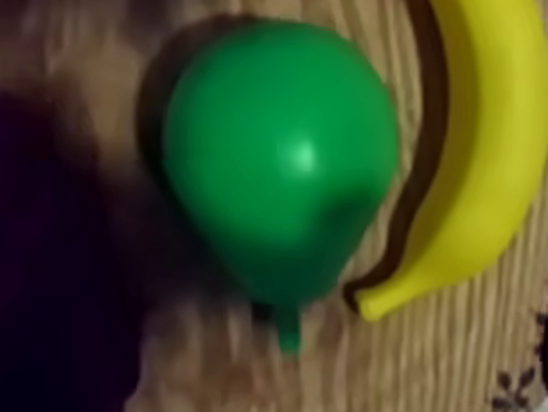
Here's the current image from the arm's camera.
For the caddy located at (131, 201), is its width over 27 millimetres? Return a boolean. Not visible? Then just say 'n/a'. n/a
